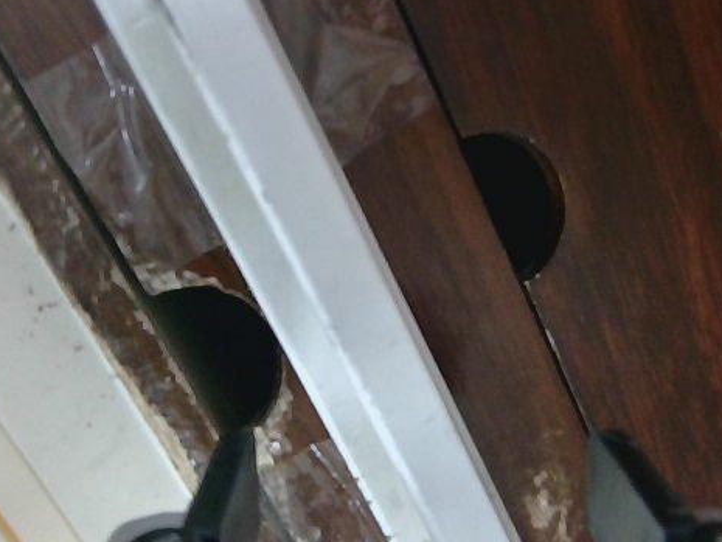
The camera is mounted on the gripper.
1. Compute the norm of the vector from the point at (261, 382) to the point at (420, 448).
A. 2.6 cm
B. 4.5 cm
B
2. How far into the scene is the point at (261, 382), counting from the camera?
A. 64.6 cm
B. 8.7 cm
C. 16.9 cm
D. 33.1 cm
C
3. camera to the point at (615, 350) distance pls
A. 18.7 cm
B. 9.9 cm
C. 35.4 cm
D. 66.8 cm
A
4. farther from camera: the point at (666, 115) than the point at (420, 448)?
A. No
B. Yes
B
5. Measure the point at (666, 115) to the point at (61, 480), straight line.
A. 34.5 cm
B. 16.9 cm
B
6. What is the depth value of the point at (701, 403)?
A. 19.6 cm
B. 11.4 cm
A
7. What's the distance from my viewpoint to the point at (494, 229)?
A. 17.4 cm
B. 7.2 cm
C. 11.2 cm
A
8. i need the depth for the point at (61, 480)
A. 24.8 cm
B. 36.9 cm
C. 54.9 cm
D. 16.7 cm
D
